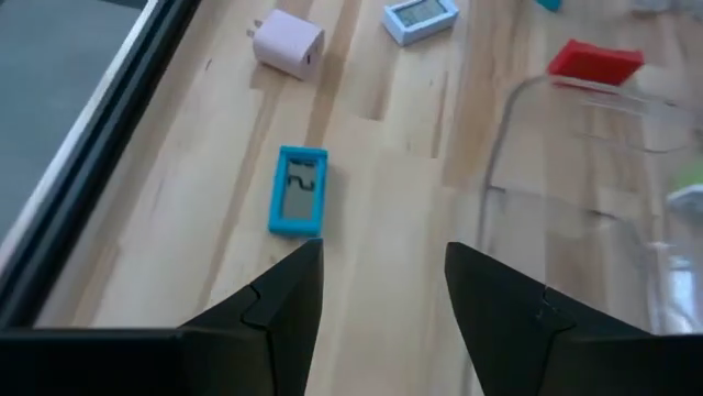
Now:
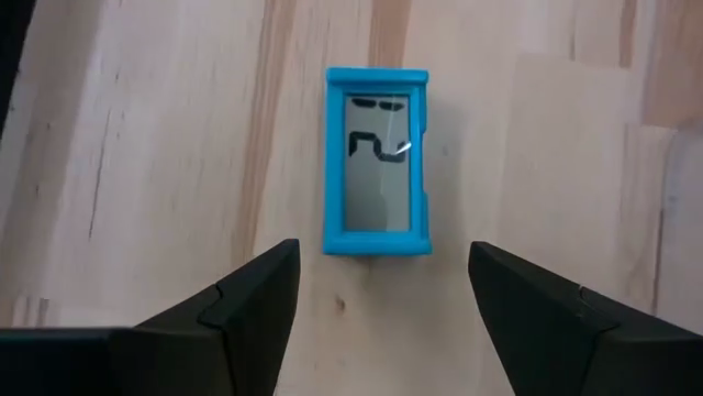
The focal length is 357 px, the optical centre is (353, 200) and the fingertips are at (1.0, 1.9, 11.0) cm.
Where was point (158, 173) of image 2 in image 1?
[192, 191]
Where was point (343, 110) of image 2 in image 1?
[286, 164]
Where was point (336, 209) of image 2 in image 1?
[277, 209]
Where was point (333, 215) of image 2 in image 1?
[275, 211]
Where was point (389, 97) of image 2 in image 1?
[308, 161]
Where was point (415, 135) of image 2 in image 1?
[319, 179]
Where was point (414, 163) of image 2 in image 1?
[317, 191]
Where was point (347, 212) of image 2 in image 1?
[282, 211]
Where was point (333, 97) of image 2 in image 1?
[282, 158]
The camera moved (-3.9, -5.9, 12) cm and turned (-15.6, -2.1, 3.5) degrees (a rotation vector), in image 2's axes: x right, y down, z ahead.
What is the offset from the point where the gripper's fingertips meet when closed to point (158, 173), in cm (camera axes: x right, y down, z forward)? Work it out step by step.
Match in image 1: (192, 191)
Lens distortion: small
Corrected for the turn = (192, 191) rotated by (15.6, 2.1, -3.5) degrees = (198, 102)
Parallax in y = 102 − 173 = -71 px
Pixels from centre = 102 − 200 = -98 px
Depth = (focal length × move down − pixels from centre × move ahead) / parallax = (357 × (-5.9) − (-98) × 12) / (-71) = (-2106.3 − (-1176)) / (-71) = -930.3 / (-71) = 13.1 cm
Right of the camera = (x − centre x) × depth / focal length = (158 − 353) × 13.1 / 357 = -7.2 cm
Down from the camera = (y − centre y) × depth / focal length = (173 − 200) × 13.1 / 357 = -1.0 cm
From the fingertips = (right, down, depth) − fingertips = (-7.2, -1.0, 13.1) − (1.0, 1.9, 11.0) = (-8.2, -2.9, 2.1) cm
Would closing now pinch that exact spot? no
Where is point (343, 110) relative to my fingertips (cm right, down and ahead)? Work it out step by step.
Match in image 1: (286, 164)
Lens distortion: small
Corrected for the turn = (286, 164) rotated by (15.6, 2.1, -3.5) degrees = (290, 65)
Parallax in x = 290 − 343 = -53 px
Pixels from centre = 290 − 353 = -63 px
Depth = (focal length × move right − pixels from centre × move ahead) / parallax = (357 × (-3.9) − (-63) × 12) / (-53) = (-1392.3 − (-756)) / (-53) = -636.3 / (-53) = 12.0 cm
Right of the camera = (x − centre x) × depth / focal length = (343 − 353) × 12.0 / 357 = -0.3 cm
Down from the camera = (y − centre y) × depth / focal length = (110 − 200) × 12.0 / 357 = -3.0 cm
From the fingertips = (right, down, depth) − fingertips = (-0.3, -3.0, 12.0) − (1.0, 1.9, 11.0) = (-1.3, -4.9, 1.0) cm
Would closing now pinch that exact spot? no
